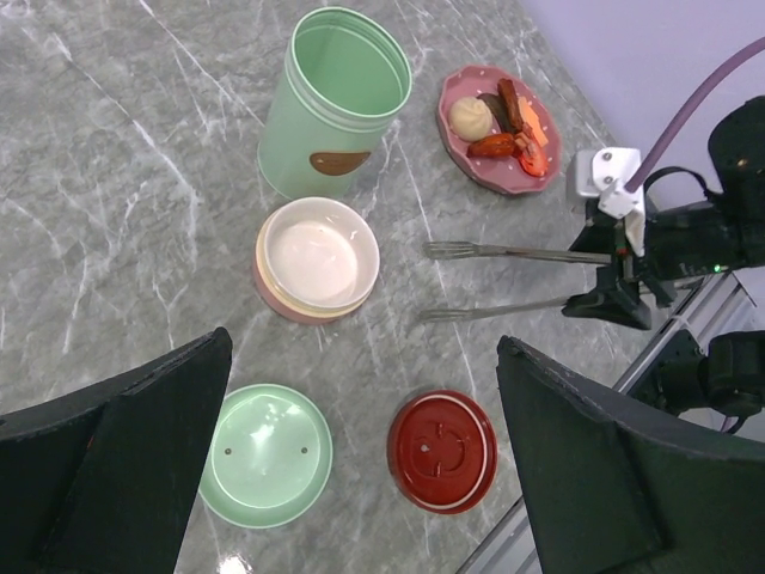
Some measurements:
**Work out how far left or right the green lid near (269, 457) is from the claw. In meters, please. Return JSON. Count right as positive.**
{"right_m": -0.090}

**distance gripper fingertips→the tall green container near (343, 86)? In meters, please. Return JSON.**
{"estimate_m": 0.374}

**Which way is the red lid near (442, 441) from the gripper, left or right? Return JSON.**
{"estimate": "right"}

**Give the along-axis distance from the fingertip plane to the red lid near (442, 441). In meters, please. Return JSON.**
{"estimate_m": 0.102}

